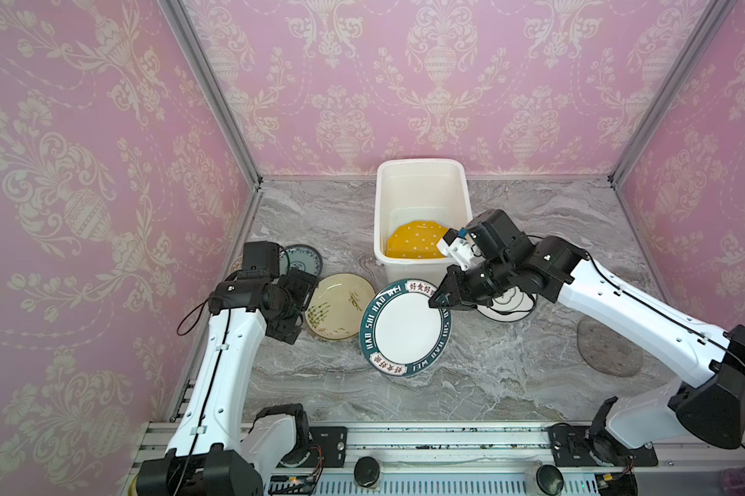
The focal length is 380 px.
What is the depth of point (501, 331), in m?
0.912
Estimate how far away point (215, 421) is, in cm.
41.5
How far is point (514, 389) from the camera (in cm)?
82.7
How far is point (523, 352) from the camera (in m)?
0.881
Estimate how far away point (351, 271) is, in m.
1.021
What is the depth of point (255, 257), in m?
0.617
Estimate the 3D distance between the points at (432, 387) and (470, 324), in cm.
17.2
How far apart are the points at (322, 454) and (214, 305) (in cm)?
42.0
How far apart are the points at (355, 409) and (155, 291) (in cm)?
50.0
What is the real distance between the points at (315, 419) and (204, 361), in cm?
41.0
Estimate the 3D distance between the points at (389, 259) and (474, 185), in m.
0.502
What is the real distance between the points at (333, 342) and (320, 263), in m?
0.221
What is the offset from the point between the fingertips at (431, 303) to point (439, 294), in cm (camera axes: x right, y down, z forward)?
1.5, -2.0, -1.5
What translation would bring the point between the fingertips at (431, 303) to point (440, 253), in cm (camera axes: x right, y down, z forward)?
1.7, -9.5, -0.6
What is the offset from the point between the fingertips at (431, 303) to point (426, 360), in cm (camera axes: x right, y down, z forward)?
-1.0, 8.2, -6.5
